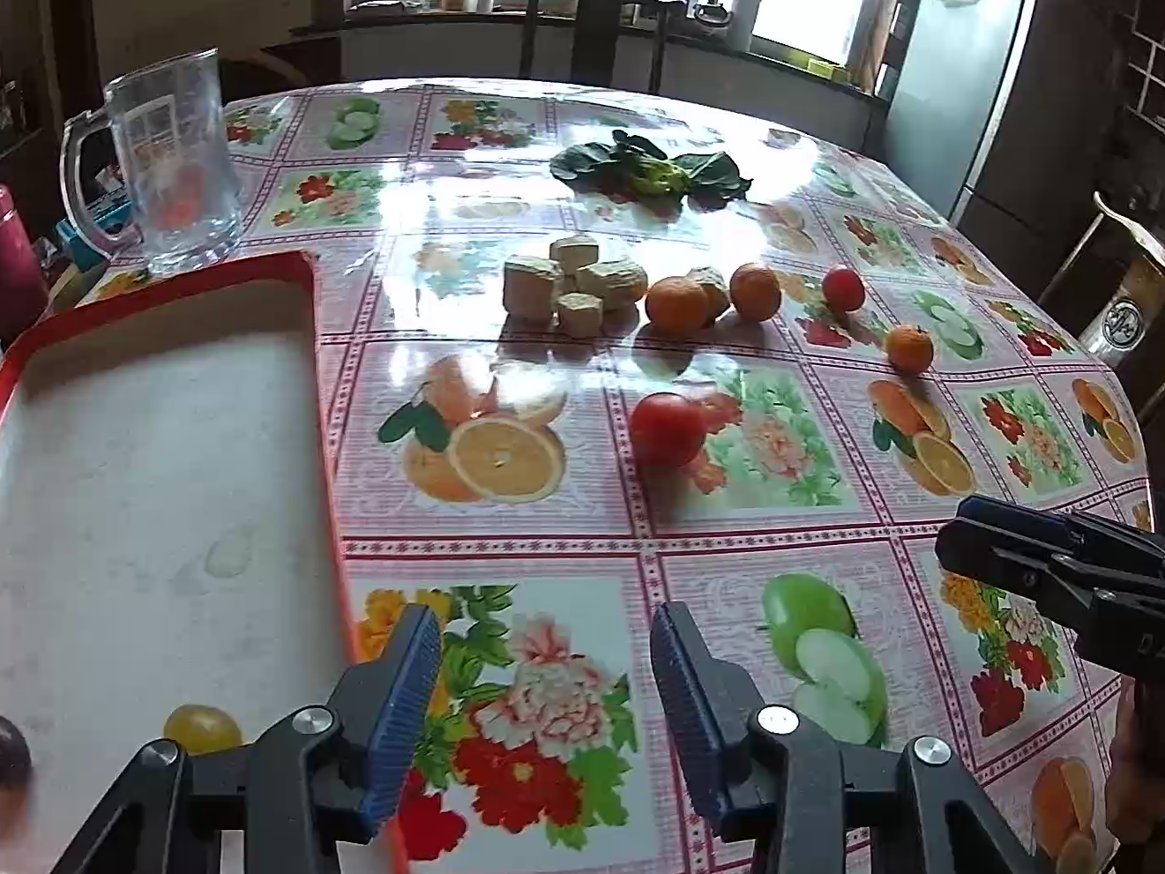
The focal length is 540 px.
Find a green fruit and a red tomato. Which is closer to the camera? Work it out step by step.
Green fruit: pixel (798, 603), depth ≈ 18.9 cm
Red tomato: pixel (666, 424), depth ≈ 20.9 cm
Compare the depths: 18.9 < 20.9
Closer: green fruit
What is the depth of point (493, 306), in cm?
28.6
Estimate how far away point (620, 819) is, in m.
0.137
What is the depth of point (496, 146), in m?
0.420
